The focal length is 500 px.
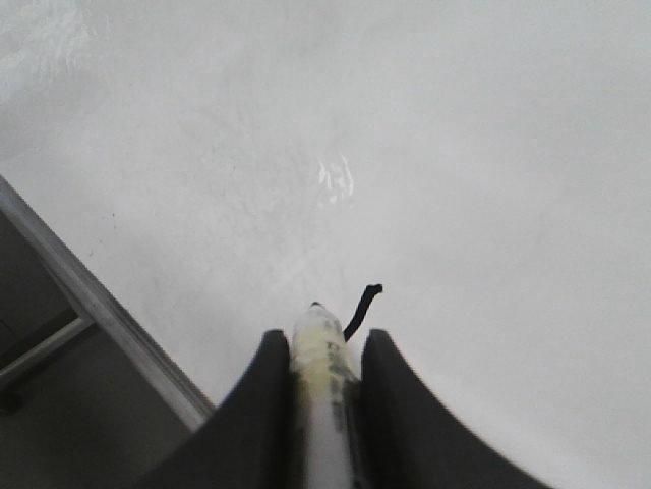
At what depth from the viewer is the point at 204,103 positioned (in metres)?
0.282

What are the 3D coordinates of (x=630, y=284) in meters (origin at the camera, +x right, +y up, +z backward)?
(0.106, -0.018, -0.178)

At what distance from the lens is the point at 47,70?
360 millimetres

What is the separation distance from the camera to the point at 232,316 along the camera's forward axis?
0.265 meters

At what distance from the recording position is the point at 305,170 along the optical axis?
247 millimetres

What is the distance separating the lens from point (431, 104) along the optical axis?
216 mm

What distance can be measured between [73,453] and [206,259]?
1.226 metres

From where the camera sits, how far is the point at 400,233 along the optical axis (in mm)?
221

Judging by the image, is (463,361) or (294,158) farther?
(294,158)

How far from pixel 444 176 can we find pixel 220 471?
17.0cm

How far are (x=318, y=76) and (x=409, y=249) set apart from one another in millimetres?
97

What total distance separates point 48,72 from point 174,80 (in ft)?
0.425

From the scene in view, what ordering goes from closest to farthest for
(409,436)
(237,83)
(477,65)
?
(409,436) → (477,65) → (237,83)

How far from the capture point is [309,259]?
24.4 centimetres

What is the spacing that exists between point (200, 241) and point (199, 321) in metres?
0.044

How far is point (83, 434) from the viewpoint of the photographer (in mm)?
1248

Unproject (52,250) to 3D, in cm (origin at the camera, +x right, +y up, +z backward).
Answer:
(-18.7, -1.1, -34.0)

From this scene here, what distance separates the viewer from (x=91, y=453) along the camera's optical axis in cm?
122.5

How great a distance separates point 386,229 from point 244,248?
0.265ft

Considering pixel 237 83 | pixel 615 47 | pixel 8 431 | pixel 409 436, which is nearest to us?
pixel 409 436

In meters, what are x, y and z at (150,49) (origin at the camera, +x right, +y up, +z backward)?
(-0.109, 0.112, -0.306)

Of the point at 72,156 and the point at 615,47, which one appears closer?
the point at 615,47

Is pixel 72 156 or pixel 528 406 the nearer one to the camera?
pixel 528 406
